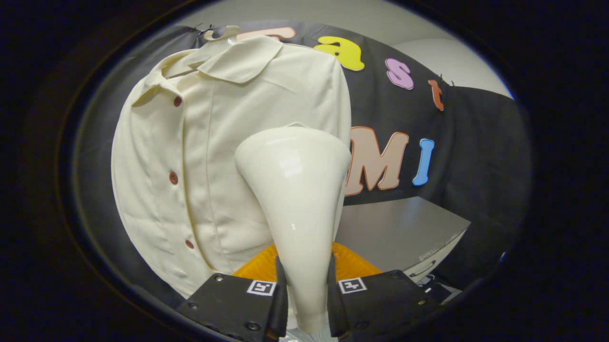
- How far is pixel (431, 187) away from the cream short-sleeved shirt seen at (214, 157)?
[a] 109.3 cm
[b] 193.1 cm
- a
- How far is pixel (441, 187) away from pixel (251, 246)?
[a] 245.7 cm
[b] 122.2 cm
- b
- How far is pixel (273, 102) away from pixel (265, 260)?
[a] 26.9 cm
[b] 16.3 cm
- b
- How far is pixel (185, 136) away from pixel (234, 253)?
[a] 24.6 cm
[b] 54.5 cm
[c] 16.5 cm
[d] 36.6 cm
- c
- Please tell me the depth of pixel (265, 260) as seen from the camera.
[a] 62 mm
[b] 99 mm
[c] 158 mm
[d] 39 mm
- b
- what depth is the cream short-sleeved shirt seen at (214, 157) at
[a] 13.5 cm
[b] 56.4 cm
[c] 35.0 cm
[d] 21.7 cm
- a
